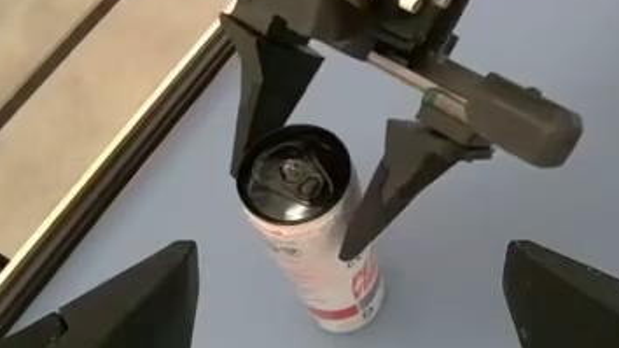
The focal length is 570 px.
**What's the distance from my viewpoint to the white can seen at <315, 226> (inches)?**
10.4 inches

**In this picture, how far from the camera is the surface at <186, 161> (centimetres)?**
48.5 centimetres

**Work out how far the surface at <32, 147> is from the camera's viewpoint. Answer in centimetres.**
171.5 centimetres

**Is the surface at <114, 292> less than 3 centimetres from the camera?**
no

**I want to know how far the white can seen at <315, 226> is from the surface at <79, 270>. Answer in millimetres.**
259 millimetres

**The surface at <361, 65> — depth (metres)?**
0.505 metres

